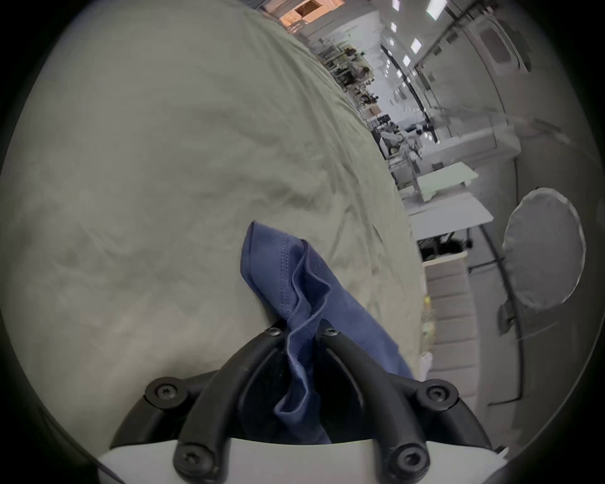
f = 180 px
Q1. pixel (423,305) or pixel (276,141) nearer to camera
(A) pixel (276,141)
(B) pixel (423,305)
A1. (A) pixel (276,141)

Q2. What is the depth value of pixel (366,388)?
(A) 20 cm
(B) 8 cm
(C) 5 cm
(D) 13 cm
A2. (C) 5 cm

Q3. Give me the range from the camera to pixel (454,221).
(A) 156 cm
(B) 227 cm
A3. (B) 227 cm

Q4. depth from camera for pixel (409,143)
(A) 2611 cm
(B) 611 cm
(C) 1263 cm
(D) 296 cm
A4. (D) 296 cm

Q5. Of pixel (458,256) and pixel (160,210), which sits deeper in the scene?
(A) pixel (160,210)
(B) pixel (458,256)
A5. (B) pixel (458,256)

